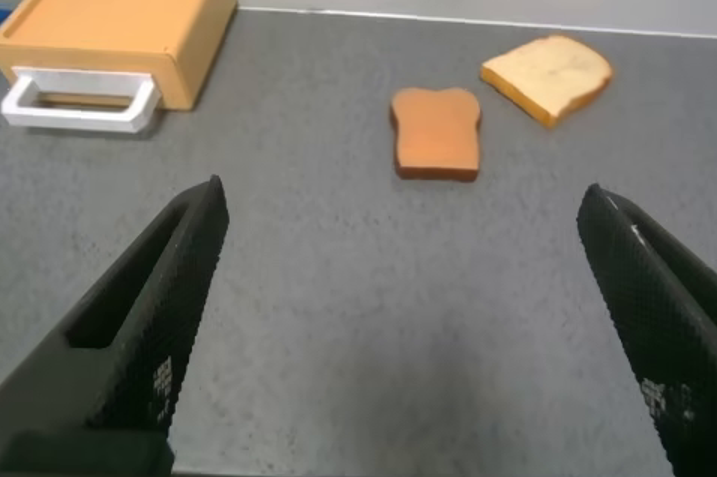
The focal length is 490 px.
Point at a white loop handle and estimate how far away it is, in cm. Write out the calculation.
Position in the image: (36, 80)
Edge pixels: (7, 96), (156, 104)
Apparent size = √((156 - 7)² + (104 - 96)²) = 149 px
Real size ≈ 15.1 cm
Depth = focal length · real size / apparent size = 490 · 15.1 / 149 = 49.7 cm
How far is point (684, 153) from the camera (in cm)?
51.7
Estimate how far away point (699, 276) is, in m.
0.089
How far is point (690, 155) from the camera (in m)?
0.516
